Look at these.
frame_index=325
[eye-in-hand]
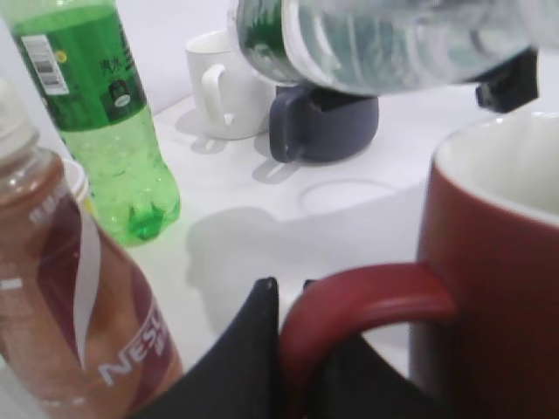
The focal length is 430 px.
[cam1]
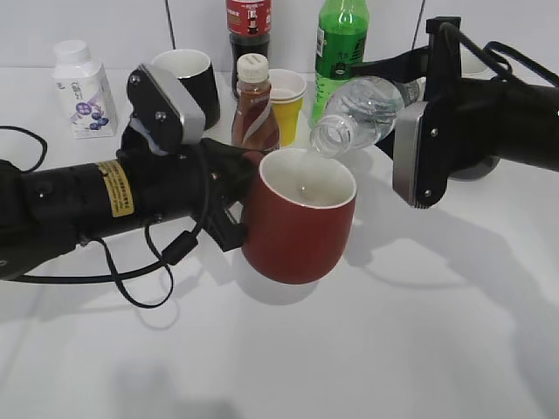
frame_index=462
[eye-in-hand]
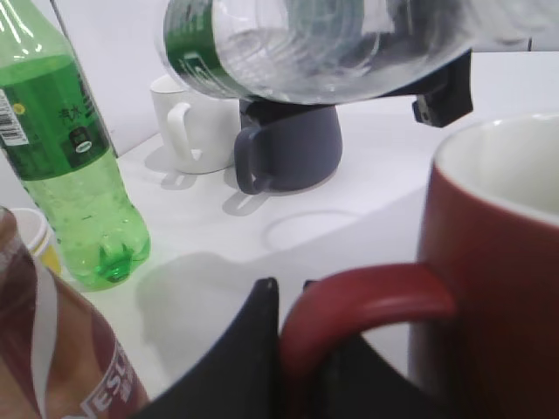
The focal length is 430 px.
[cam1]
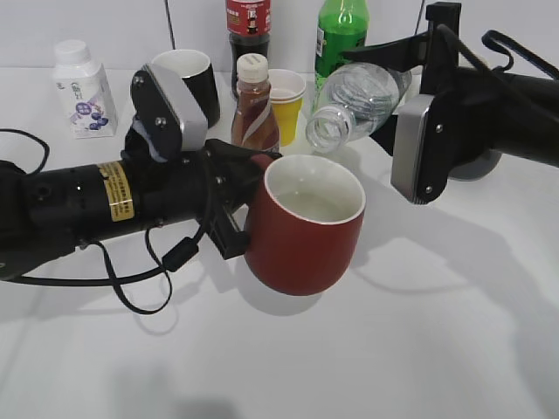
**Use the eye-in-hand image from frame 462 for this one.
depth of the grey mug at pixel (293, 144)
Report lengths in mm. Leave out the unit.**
348

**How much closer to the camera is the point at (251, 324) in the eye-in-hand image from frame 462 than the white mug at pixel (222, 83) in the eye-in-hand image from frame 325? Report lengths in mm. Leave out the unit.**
293

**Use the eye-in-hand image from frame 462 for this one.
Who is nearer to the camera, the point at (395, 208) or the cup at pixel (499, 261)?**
cup at pixel (499, 261)

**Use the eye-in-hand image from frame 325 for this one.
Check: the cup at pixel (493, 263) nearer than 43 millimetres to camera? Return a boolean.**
False

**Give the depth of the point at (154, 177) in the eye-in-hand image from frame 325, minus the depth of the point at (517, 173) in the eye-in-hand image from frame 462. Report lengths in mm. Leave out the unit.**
195

